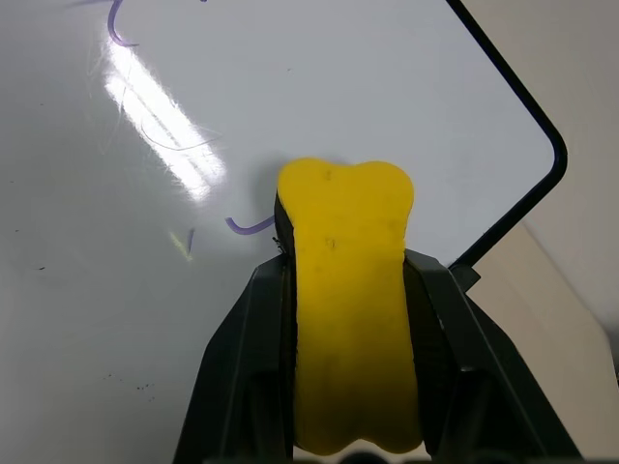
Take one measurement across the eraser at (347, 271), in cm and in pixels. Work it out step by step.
Actual size ~ 6.1 cm
Endpoints: (344, 165), (353, 441)
Size in the image = sqrt((353 - 344)**2 + (441 - 165)**2) = 276 px
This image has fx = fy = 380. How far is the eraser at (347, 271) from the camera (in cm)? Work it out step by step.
Depth = focal length * actual size / size in the image = 380 * 6.1 / 276 = 8.4 cm
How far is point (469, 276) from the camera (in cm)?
11.6
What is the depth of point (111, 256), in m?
0.098
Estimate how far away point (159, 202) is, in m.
0.103
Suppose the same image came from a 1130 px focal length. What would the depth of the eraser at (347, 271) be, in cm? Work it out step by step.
Depth = focal length * actual size / size in the image = 1130 * 6.1 / 276 = 25.0 cm
